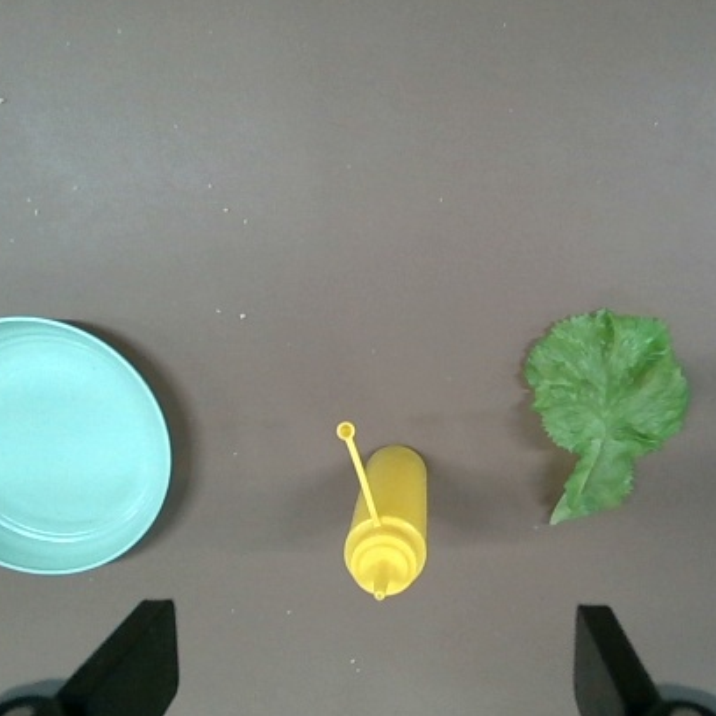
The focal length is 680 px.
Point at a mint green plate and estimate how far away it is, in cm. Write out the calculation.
Position in the image: (34, 436)
Opposite edges: (36, 318), (36, 572)
Size in pixels = 572 - 318 = 254 px
Actual size ≈ 19.6 cm
Depth = focal length × actual size / size in pixels = 680 × 19.6 / 254 = 52.5 cm
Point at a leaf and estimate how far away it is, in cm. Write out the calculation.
Position in the image: (604, 374)
Opposite edges: (593, 313), (626, 494)
Size in pixels = √((626 - 593)² + (494 - 313)²) = 184 px
Actual size ≈ 14.3 cm
Depth = focal length × actual size / size in pixels = 680 × 14.3 / 184 = 52.8 cm
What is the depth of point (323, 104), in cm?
47.4
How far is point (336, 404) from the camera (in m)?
0.516
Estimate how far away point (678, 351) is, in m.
0.509
